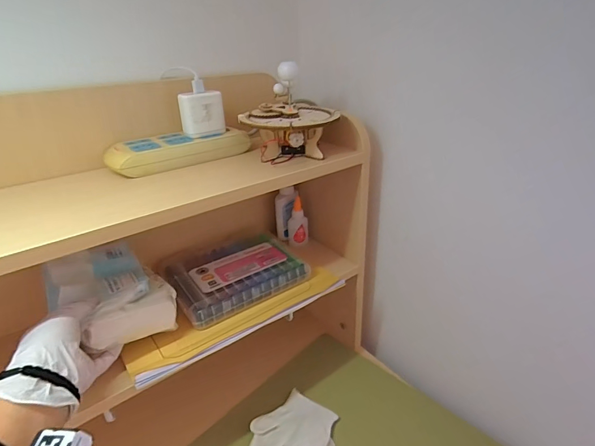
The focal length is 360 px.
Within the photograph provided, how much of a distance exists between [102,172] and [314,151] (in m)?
0.272

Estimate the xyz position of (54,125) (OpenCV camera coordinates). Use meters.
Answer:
(-0.283, -0.114, 0.437)

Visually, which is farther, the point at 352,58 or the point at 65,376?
the point at 352,58

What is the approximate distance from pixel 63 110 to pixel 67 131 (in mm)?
25

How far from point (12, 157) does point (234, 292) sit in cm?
30.2

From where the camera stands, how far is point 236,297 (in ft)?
1.613

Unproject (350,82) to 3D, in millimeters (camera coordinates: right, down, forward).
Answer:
(85, -226, 575)

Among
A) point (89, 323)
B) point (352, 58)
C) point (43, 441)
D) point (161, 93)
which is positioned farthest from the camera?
point (352, 58)

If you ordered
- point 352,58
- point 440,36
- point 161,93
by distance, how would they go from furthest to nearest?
1. point 352,58
2. point 161,93
3. point 440,36

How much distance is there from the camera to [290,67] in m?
0.464

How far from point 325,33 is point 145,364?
1.773ft

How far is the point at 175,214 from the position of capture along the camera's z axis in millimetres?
391

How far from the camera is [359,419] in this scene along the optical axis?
63.3cm

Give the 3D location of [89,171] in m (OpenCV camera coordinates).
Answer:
(-0.263, -0.065, 0.474)

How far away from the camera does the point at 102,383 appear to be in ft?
1.357

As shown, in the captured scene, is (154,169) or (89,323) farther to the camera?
(154,169)

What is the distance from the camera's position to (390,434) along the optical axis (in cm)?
60.8

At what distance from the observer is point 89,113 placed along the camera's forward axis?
0.448 metres

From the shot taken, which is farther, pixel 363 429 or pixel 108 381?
pixel 363 429

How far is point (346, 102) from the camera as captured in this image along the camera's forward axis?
0.591 metres

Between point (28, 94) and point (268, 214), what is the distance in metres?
0.369

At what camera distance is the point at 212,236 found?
0.638 metres

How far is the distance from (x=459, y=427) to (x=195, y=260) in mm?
487
